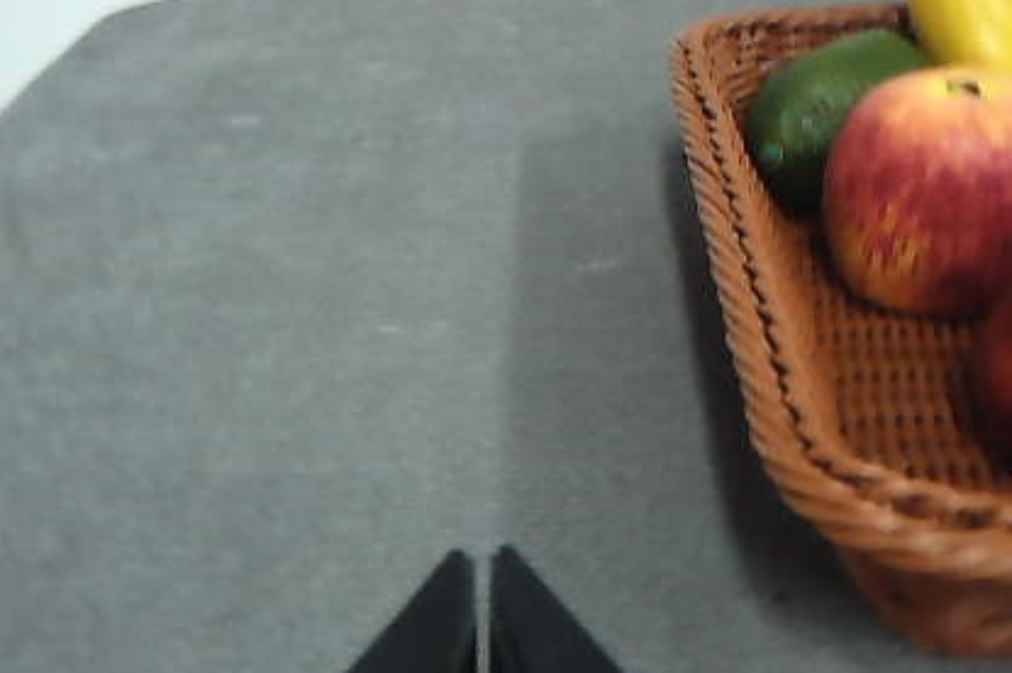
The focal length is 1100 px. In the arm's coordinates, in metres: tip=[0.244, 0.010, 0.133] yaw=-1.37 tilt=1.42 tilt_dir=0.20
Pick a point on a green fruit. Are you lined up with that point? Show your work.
Green fruit: at (798, 108)
Going straight down, the gripper lands: below the image
Error right in the image ~ 0.104 m
Error up in the image ~ 0.268 m
Image right, in the arm's axes = (cos(yaw), sin(yaw)) = (cos(-1.37), sin(-1.37)) = (0.199, -0.980)
Image up, in the arm's axes = (-sin(yaw), cos(yaw)) = (0.980, 0.199)
Move = error right * image right + error up * image up = 0.104 * (0.199, -0.980) + 0.268 * (0.980, 0.199) = (0.283, -0.049) m
Goal = tip + move = (0.244, 0.010) + (0.283, -0.049) = (0.527, -0.039) m
Length of the move = sqrt(0.283**2 + (-0.049)**2) = 0.287 m
Lined up (within 0.02 m)? 0.287 >= 0.02, so no
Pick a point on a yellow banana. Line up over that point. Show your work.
Yellow banana: at (971, 15)
Going straight down, the gripper lands: below the image
Error right in the image ~ 0.167 m
Error up in the image ~ 0.289 m
Image right, in the arm's axes = (cos(yaw), sin(yaw)) = (cos(-1.37), sin(-1.37)) = (0.199, -0.980)
Image up, in the arm's axes = (-sin(yaw), cos(yaw)) = (0.980, 0.199)
Move = error right * image right + error up * image up = 0.167 * (0.199, -0.980) + 0.289 * (0.980, 0.199) = (0.316, -0.106) m
Goal = tip + move = (0.244, 0.010) + (0.316, -0.106) = (0.560, -0.096) m
Length of the move = sqrt(0.316**2 + (-0.106)**2) = 0.333 m
Lined up already (within 0.02 m)? 0.333 >= 0.02, so no
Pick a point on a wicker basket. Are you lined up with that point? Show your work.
Wicker basket: at (971, 559)
Going straight down, the gripper lands: below the image
Error right in the image ~ 0.085 m
Error up in the image ~ 0.059 m
Image right, in the arm's axes = (cos(yaw), sin(yaw)) = (cos(-1.37), sin(-1.37)) = (0.199, -0.980)
Image up, in the arm's axes = (-sin(yaw), cos(yaw)) = (0.980, 0.199)
Move = error right * image right + error up * image up = 0.085 * (0.199, -0.980) + 0.059 * (0.980, 0.199) = (0.075, -0.072) m
Goal = tip + move = (0.244, 0.010) + (0.075, -0.072) = (0.319, -0.062) m
Length of the move = sqrt(0.075**2 + (-0.072)**2) = 0.104 m
Lined up (within 0.02 m)? 0.104 >= 0.02, so no
